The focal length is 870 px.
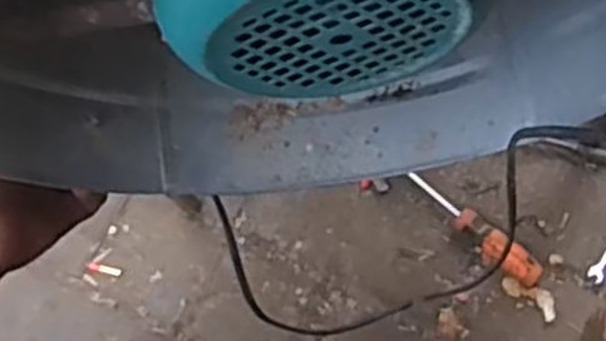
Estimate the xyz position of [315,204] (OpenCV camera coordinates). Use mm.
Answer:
(15, 39, 972)

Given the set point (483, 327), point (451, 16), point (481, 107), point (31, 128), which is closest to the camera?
point (451, 16)

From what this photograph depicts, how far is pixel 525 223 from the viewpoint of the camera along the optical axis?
3.079 feet

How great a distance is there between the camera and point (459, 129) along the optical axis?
0.526 meters

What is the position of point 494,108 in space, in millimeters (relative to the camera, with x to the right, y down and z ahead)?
(117, -38, 518)

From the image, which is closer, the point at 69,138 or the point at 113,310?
the point at 69,138

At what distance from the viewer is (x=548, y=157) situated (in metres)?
0.952

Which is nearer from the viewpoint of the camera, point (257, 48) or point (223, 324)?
point (257, 48)

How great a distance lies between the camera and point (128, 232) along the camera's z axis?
0.989 m

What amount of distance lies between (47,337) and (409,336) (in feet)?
1.283

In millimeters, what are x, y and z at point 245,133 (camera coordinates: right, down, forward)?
(-34, -23, 545)

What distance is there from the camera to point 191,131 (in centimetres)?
53.7

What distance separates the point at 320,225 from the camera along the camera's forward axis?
965 mm

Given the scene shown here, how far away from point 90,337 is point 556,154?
549 mm

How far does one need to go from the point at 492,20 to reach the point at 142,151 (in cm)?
22.2

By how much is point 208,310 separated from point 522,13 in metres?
0.555

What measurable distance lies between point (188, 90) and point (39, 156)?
0.368 ft

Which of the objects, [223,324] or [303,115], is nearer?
[303,115]

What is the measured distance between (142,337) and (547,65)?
1.990 feet

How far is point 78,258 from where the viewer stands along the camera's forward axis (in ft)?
3.233

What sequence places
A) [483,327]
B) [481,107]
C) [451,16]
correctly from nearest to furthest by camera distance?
[451,16]
[481,107]
[483,327]

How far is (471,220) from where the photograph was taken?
0.927 meters

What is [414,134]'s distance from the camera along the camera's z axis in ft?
1.759
